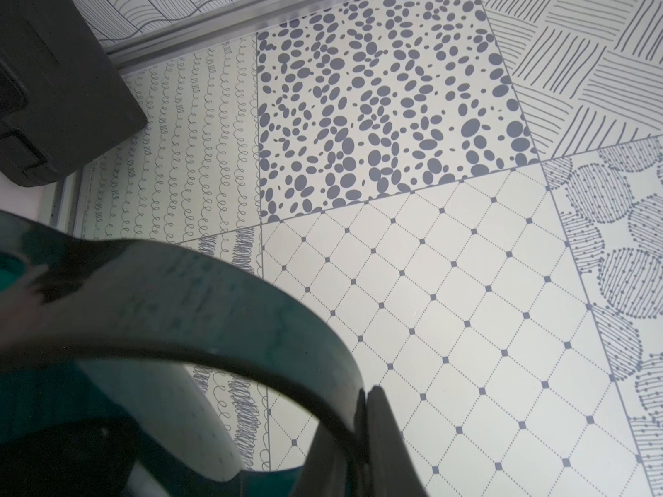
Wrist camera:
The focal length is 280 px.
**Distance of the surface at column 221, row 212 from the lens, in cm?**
39.9 centimetres.

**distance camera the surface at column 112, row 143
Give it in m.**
0.414 metres.

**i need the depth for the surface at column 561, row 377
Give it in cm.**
24.4 centimetres.

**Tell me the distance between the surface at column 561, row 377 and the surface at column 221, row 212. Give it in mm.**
427 millimetres.

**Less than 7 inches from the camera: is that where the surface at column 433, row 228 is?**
No.

